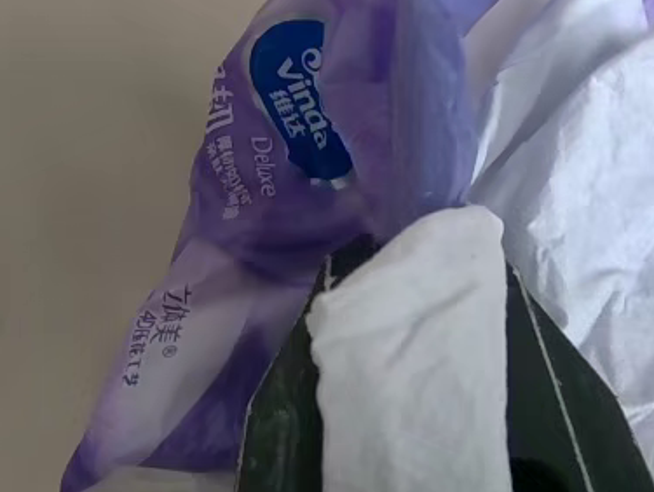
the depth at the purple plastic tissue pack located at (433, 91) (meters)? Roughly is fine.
0.09 m

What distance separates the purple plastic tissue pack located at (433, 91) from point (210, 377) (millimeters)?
55 mm

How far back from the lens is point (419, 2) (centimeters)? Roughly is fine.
9 cm

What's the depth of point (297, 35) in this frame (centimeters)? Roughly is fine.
12 cm

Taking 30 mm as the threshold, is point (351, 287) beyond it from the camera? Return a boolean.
true

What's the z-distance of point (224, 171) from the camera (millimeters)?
127 mm

